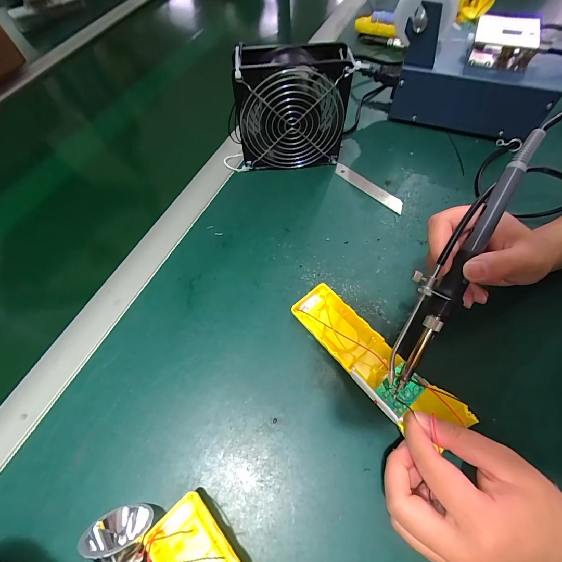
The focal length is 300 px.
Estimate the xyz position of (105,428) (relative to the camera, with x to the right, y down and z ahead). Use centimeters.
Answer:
(-14.8, 12.4, 25.6)

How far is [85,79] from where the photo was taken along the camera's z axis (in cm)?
77.2

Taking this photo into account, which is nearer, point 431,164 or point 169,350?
point 169,350

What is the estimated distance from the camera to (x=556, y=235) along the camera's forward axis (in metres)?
0.263

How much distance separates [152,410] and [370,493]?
0.188 m

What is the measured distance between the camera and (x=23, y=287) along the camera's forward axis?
993 millimetres

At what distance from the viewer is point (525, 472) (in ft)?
0.613

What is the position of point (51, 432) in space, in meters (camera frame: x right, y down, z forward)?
(-0.195, 0.129, 0.257)

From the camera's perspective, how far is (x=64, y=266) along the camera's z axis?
1.061 m

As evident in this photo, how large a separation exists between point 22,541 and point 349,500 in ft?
0.799

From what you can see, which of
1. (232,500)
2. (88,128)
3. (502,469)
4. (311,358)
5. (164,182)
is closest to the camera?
(502,469)

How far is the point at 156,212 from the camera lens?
110.7 cm

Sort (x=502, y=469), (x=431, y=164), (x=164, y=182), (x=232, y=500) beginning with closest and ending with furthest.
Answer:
(x=502, y=469) < (x=232, y=500) < (x=431, y=164) < (x=164, y=182)

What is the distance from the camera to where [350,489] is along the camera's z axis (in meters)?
0.232

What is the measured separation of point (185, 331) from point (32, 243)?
101.5 centimetres

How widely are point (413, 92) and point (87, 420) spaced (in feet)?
1.644

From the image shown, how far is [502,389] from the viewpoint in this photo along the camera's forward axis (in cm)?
27.7

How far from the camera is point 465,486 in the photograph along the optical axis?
17.8cm

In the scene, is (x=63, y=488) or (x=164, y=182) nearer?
(x=63, y=488)

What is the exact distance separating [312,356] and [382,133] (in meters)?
0.328

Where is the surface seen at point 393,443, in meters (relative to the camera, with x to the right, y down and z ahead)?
(0.090, 0.130, 0.243)

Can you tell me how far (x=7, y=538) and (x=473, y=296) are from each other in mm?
399
